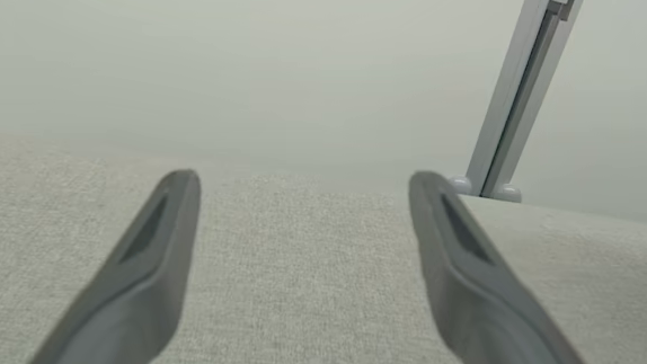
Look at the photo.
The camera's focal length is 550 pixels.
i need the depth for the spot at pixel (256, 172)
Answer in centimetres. 43 cm.
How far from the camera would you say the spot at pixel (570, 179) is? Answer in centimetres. 77 cm.
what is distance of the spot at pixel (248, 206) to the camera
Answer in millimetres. 376 mm.
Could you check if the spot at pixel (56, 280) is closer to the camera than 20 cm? Nope.
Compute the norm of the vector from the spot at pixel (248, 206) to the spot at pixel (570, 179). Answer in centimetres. 56 cm.
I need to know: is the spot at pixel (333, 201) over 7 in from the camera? Yep.
